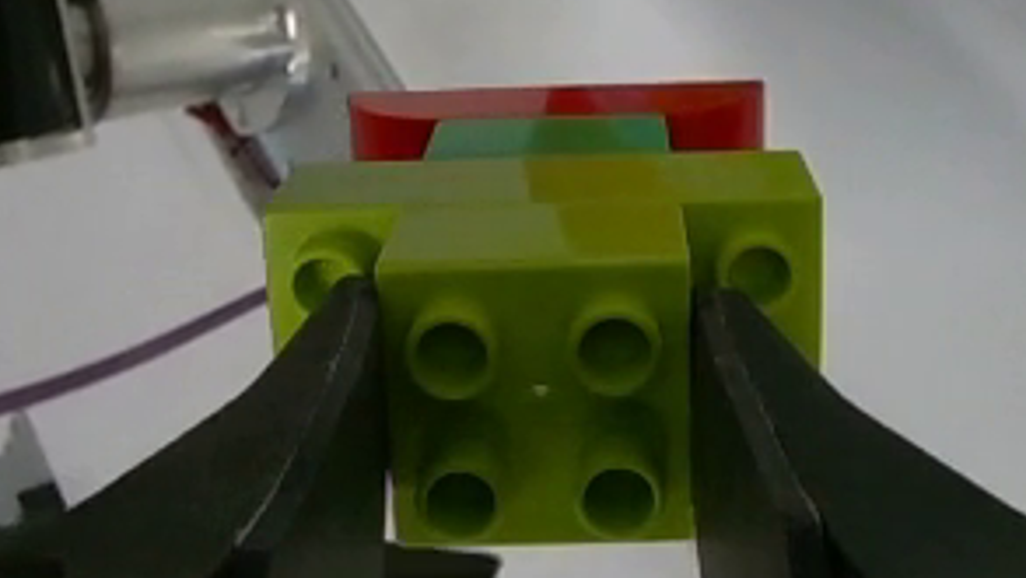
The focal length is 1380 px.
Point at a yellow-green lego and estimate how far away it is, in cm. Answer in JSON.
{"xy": [534, 317], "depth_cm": 13.8}
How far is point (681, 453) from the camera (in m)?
0.142
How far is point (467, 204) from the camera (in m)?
0.154
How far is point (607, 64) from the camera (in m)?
0.425
